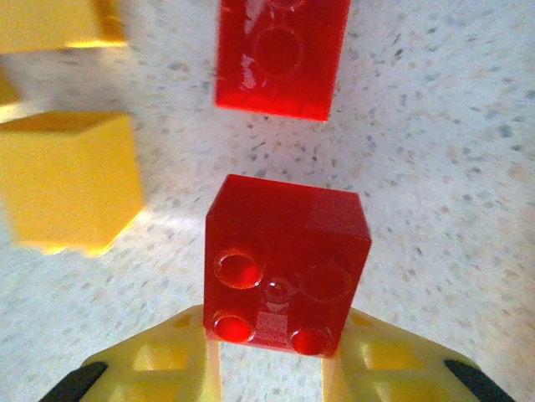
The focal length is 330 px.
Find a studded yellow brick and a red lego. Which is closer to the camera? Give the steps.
Studded yellow brick: at (71, 188), depth ≈ 9.5 cm
Red lego: at (288, 244), depth ≈ 6.5 cm
Comparison: 6.5 < 9.5
Closer: red lego
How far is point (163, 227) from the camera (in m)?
0.137
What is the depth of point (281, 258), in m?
0.066
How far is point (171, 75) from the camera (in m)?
0.110
